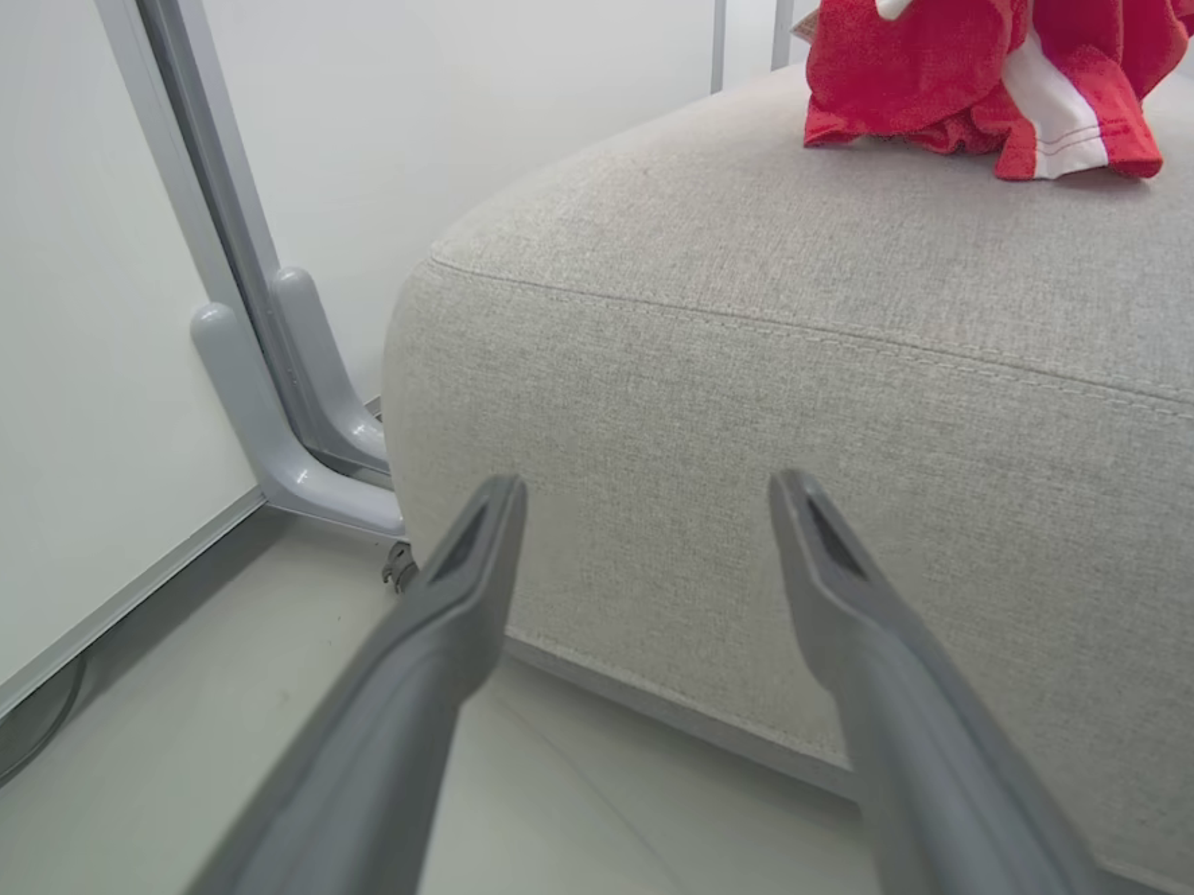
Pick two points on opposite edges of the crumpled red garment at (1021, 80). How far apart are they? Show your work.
Real size ≈ 16.3 cm
Endpoints: (808, 80), (1163, 80)
Apparent size = 1163 - 808 = 355 px
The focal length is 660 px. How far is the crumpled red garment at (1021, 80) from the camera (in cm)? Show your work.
Distance from the camera = focal length · real size / apparent size = 660 · 16.3 / 355 = 30.3 cm
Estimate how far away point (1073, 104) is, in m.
0.28
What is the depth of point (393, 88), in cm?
61.5
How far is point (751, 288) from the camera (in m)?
0.27
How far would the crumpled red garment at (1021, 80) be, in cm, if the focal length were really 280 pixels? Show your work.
Distance from the camera = focal length · real size / apparent size = 280 · 16.3 / 355 = 12.9 cm
